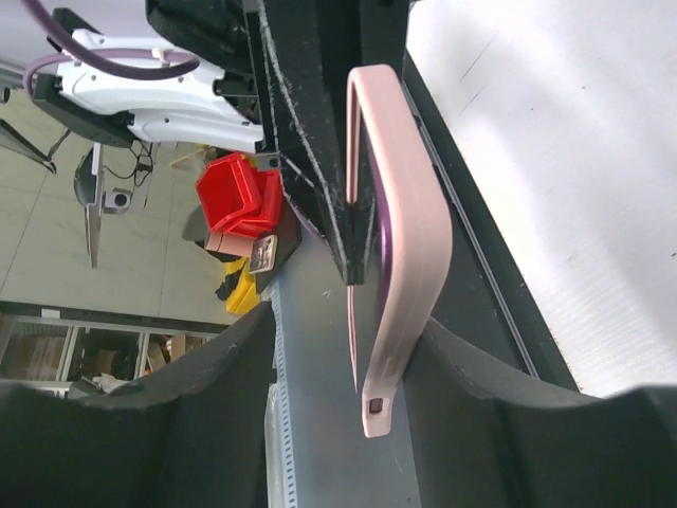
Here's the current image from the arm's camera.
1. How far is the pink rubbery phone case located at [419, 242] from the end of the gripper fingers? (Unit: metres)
around 0.069 m
